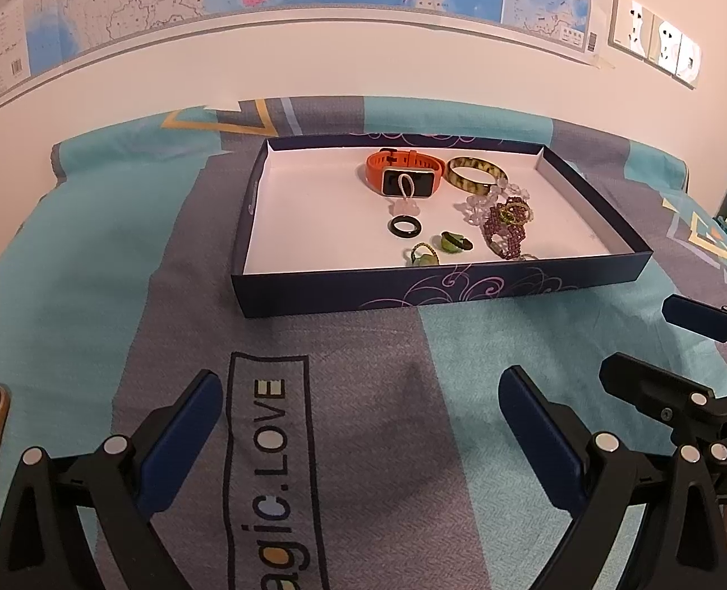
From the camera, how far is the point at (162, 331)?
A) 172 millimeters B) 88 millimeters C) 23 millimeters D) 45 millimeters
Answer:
A
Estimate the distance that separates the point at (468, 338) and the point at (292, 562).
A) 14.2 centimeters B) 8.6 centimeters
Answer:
A
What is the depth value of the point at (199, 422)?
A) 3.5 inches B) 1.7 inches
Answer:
A
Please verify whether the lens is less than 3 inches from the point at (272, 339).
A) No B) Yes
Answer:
A
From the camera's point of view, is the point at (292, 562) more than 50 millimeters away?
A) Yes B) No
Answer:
A
